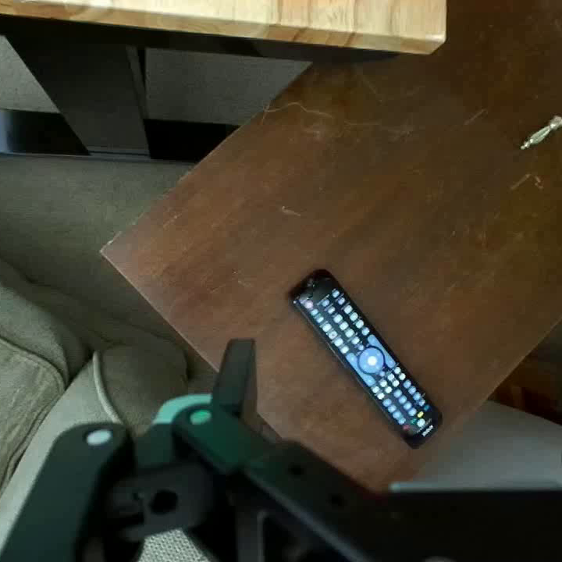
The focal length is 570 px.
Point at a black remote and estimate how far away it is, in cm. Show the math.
Position in the image: (336, 318)
Edges: (305, 279), (429, 435)
Size in pixels = sqrt((429 - 305)**2 + (435 - 279)**2) = 199 px
Physical size ~ 21.6 cm
Distance from the camera = focal length * physical size / size in pixels = 570 * 21.6 / 199 = 61.9 cm
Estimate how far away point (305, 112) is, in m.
0.588
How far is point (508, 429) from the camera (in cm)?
90.4
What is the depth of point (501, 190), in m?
0.638
